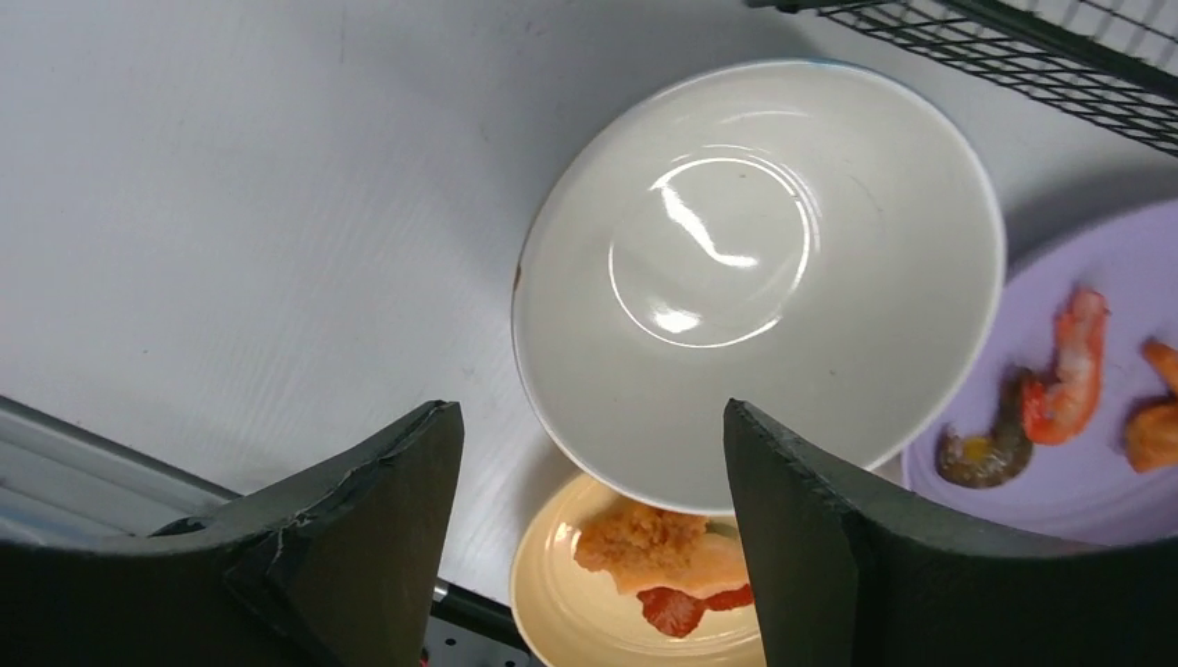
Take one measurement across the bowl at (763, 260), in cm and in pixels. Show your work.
True size ≈ 15.2 cm
Opposite edges: (517, 358), (996, 203)
Size in pixels = √((996 - 517)² + (358 - 203)²) = 503 px
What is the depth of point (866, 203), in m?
0.234
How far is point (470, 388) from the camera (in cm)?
28.1
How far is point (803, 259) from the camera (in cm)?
26.1
